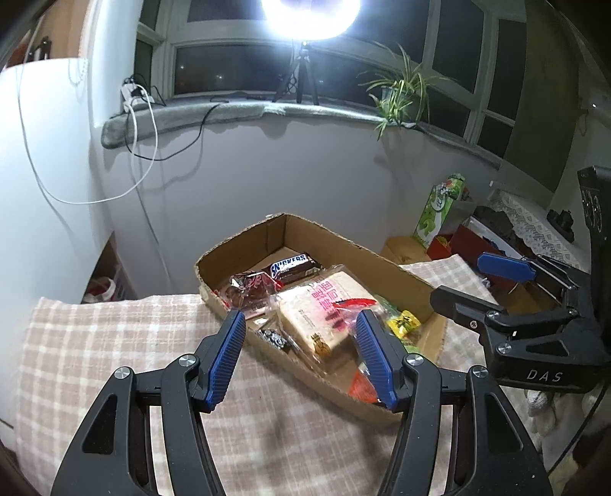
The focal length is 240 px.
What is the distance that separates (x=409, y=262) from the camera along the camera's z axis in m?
0.789

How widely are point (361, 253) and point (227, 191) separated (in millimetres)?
435

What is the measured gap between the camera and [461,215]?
752mm

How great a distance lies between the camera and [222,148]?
0.513 metres

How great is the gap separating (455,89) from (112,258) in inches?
88.66

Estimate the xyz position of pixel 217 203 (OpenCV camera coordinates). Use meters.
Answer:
(-0.229, -0.137, 0.601)

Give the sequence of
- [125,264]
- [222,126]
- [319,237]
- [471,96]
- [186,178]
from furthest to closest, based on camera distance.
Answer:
[471,96] > [125,264] > [186,178] > [222,126] > [319,237]

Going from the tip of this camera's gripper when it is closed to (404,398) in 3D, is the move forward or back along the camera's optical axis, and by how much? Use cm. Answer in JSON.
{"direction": "back", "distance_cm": 7.2}

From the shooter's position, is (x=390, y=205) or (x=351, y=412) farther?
(x=390, y=205)

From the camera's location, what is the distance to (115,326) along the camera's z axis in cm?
21.1

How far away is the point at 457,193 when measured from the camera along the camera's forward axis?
70.3 centimetres

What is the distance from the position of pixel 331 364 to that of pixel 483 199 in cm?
119.5

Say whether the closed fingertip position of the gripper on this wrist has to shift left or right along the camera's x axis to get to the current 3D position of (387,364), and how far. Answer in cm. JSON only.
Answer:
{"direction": "right", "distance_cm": 3.1}

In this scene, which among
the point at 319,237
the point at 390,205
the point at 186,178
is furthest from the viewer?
the point at 390,205

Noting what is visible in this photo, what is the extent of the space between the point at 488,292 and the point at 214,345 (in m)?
0.462

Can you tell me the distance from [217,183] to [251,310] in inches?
16.88

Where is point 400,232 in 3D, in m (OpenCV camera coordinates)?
(0.394, -0.084, 0.883)

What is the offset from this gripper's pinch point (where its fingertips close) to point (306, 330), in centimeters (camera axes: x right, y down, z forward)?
(0.5, 3.8, 8.2)

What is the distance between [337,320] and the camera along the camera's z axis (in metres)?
0.229

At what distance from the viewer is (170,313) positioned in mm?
247

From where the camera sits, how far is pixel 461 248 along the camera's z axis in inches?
27.10

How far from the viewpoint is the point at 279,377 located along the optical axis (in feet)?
0.697

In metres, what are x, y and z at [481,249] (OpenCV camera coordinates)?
(0.614, -0.013, 0.630)

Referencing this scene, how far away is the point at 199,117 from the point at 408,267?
0.546m

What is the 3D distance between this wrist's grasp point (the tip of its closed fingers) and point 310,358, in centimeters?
9.9

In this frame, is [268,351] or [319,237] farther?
[319,237]

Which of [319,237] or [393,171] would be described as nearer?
[319,237]
